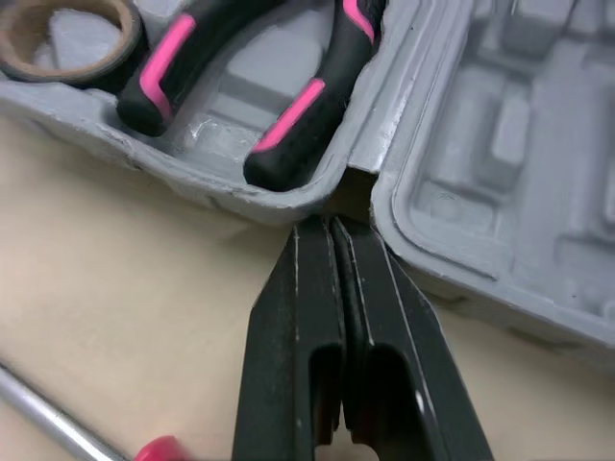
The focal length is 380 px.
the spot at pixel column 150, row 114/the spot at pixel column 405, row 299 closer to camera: spot at pixel column 405, row 299
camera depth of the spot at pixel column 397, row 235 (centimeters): 7.8
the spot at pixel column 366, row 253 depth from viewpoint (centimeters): 7.2
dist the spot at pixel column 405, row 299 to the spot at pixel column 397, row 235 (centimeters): 1.9
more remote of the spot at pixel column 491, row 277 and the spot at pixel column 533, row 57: spot at pixel column 533, row 57
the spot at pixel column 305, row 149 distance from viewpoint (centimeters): 8.9
